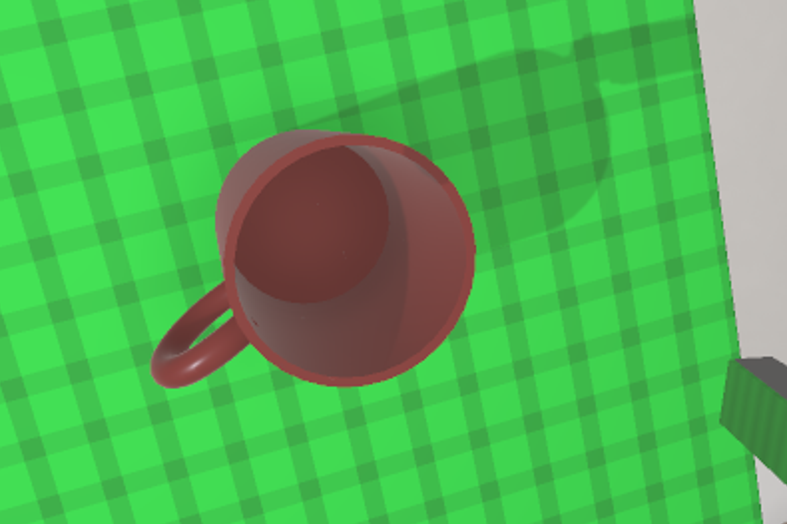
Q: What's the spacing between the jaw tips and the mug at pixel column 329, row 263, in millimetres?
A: 179
